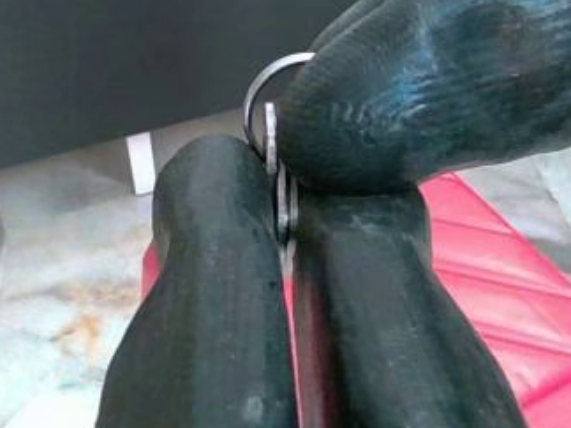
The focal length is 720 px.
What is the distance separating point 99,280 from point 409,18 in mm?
1020

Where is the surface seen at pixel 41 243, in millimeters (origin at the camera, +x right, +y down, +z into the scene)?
(-382, 48, 1097)

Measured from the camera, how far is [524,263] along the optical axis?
558mm

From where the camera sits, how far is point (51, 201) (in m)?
1.156

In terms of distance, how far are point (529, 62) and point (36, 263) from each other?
107.1 centimetres

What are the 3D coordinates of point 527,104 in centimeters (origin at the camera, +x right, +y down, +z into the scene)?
(3.0, -1.4, 9.1)

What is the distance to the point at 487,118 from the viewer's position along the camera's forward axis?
0.090m

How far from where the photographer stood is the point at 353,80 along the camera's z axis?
0.086 meters

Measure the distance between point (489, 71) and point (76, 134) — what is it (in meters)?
0.880

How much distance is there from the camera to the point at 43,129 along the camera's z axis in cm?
88.1

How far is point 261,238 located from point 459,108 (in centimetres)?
2.9

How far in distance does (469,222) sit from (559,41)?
1.671ft

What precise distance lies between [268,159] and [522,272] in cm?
48.6

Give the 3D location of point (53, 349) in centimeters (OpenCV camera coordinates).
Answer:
(-32.0, 18.7, 97.7)

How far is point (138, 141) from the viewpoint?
108.4cm

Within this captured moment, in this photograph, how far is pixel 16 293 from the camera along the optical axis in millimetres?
1035

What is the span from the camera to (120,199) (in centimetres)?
116.6

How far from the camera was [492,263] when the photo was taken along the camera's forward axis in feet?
1.824
